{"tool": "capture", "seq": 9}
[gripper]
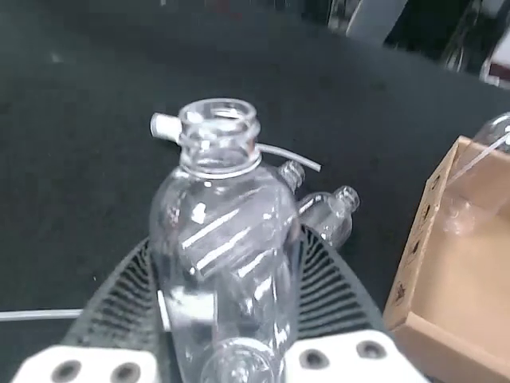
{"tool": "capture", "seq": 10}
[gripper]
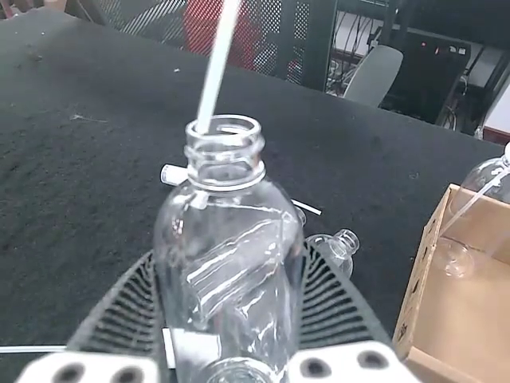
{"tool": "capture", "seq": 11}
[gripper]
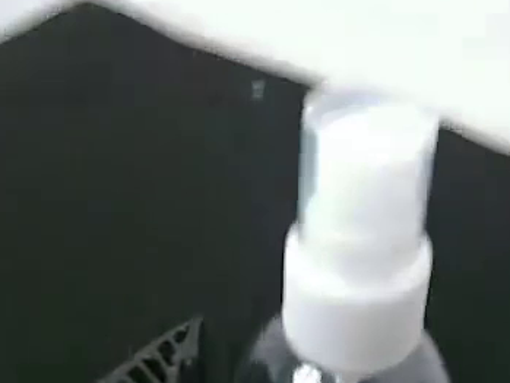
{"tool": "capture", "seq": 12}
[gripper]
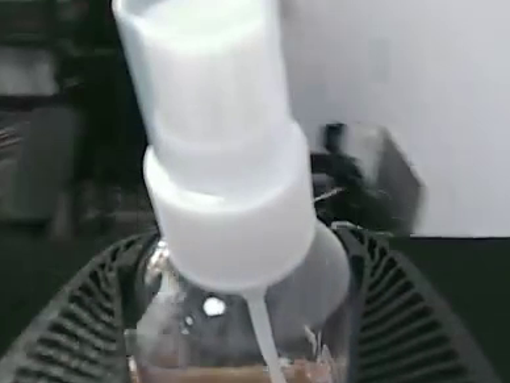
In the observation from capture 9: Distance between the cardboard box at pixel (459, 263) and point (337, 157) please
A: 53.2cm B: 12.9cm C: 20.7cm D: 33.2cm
B
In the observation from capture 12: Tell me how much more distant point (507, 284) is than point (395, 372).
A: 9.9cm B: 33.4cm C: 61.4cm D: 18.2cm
B
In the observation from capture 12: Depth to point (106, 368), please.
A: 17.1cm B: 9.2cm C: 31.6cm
B
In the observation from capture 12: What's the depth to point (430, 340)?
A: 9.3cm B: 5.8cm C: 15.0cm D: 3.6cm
A
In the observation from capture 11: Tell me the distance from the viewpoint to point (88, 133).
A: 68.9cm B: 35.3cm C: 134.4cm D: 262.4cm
B
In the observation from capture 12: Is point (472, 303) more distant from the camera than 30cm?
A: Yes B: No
A
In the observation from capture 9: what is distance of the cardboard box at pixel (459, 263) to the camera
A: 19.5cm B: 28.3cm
B
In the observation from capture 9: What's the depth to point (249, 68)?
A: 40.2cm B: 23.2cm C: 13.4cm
A
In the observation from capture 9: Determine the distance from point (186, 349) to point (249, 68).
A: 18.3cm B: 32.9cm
B
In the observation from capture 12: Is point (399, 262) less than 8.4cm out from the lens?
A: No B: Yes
A
